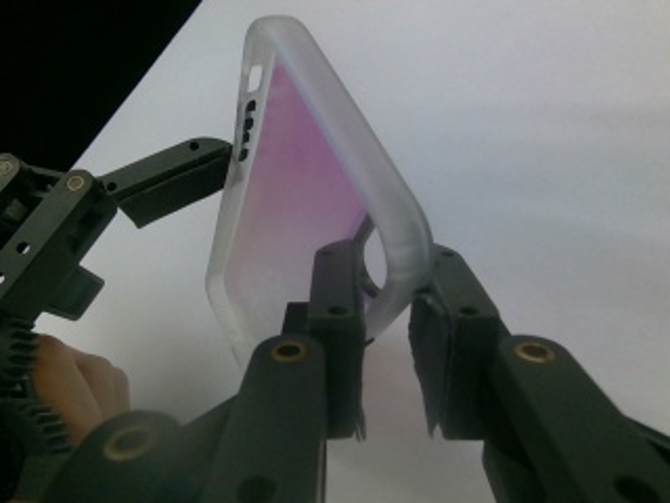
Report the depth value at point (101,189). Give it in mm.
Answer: 141 mm
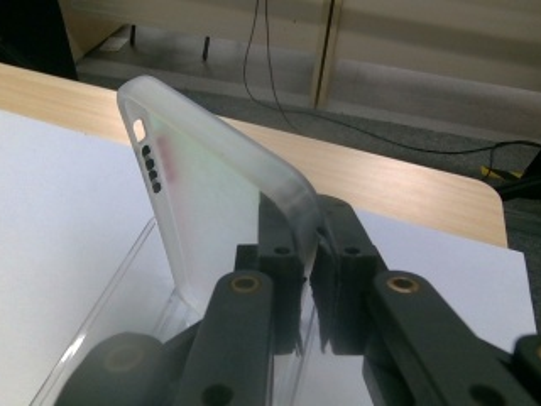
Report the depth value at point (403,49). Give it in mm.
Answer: 1288 mm
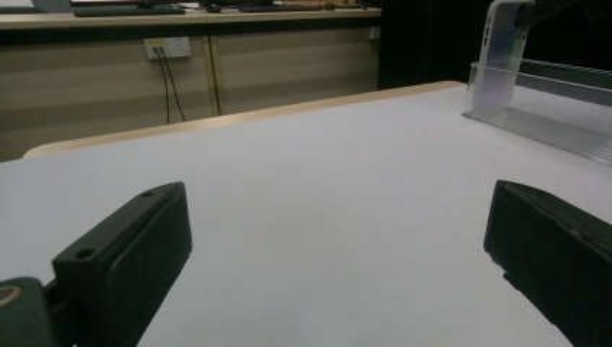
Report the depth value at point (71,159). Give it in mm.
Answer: 333 mm
